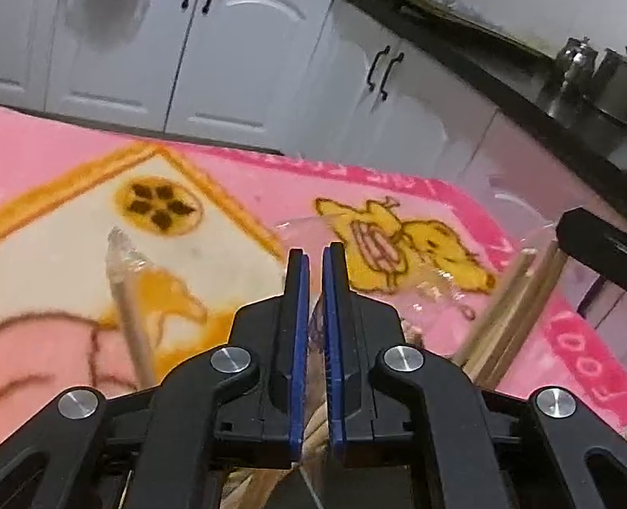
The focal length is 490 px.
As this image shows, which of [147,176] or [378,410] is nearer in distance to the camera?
[378,410]

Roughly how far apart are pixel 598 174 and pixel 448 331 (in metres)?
0.333

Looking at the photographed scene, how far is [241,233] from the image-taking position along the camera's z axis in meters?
0.480

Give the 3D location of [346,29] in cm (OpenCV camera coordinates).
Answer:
(9.8, -64.2, 128.9)

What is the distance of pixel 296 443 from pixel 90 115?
156.8 cm

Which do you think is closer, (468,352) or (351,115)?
(468,352)

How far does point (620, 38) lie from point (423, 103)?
649 mm

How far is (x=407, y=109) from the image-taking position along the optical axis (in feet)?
3.388

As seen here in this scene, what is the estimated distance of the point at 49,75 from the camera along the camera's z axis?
1.254 m

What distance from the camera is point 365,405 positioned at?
0.079 metres

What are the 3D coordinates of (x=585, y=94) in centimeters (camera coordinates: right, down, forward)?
(66.8, -35.9, 100.4)

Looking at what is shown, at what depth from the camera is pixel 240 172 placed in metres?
0.569

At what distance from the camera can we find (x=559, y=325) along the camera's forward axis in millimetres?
531

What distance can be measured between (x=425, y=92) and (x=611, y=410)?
0.760 meters

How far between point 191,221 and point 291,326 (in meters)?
0.394

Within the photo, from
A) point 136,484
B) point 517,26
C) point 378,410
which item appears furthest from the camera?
point 517,26

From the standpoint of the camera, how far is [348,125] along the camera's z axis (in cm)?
126.9

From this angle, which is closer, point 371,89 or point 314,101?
point 371,89

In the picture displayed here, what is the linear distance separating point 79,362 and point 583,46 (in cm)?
120.0

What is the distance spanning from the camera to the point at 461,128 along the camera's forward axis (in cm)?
87.2

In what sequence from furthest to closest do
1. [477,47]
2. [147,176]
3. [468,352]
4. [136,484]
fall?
1. [477,47]
2. [147,176]
3. [468,352]
4. [136,484]

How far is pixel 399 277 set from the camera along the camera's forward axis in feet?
1.677

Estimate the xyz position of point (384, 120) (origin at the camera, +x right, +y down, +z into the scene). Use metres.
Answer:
(0.169, -0.315, 1.112)
